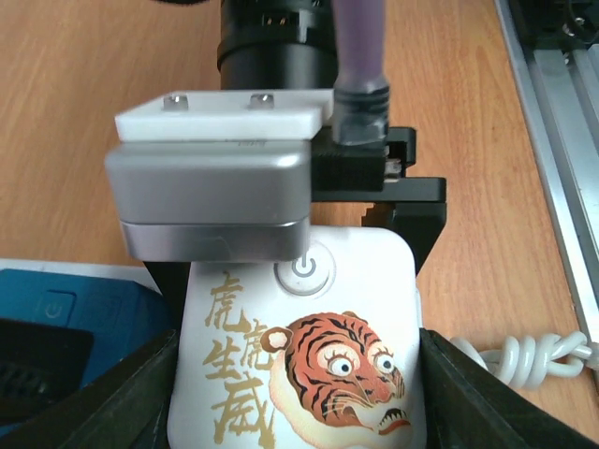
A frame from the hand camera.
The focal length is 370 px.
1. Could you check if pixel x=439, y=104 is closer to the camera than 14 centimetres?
No
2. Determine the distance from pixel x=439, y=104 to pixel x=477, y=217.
9.5 centimetres
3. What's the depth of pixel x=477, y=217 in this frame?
23.5 centimetres
